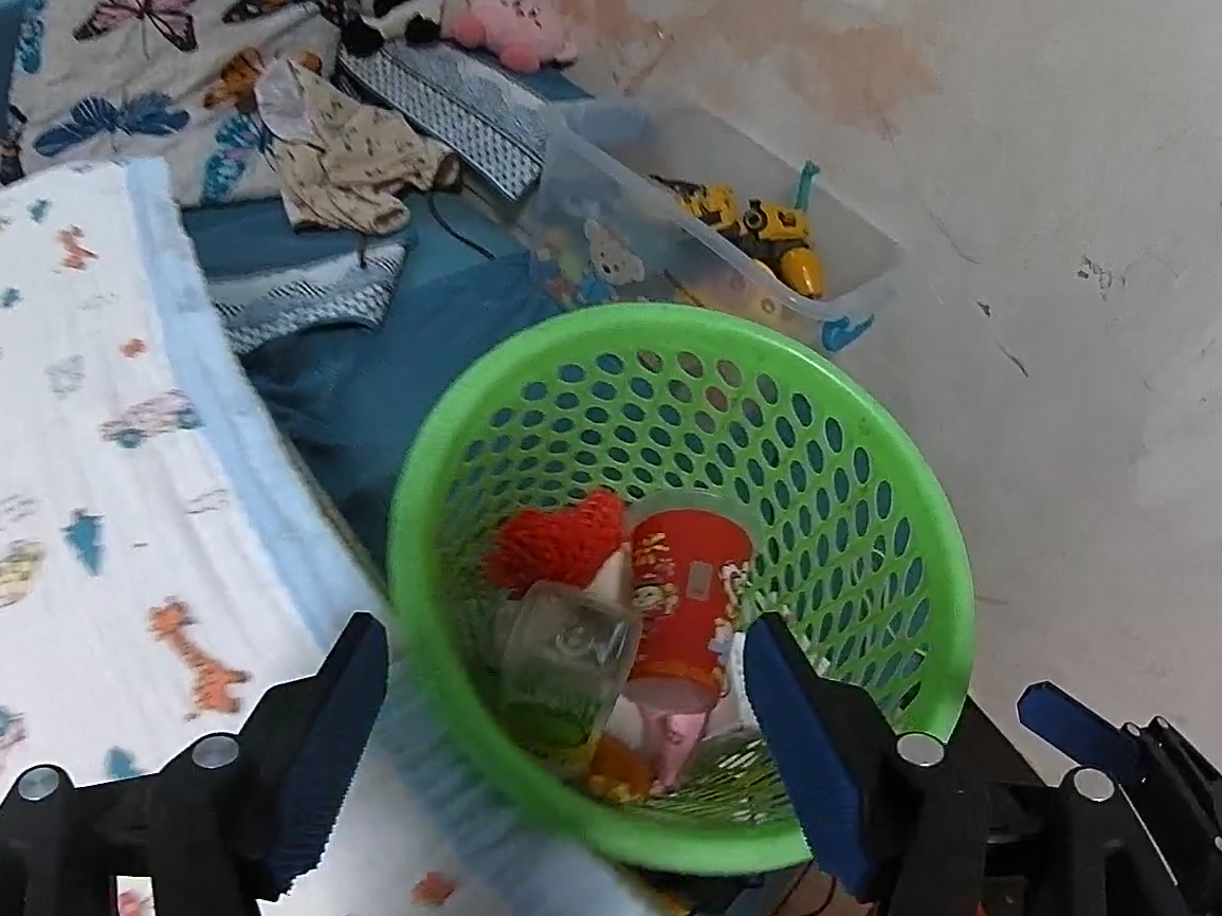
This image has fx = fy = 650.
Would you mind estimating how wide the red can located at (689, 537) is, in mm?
60 millimeters
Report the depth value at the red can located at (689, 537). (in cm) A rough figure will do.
37 centimeters
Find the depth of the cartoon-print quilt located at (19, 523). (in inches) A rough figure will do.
8 inches
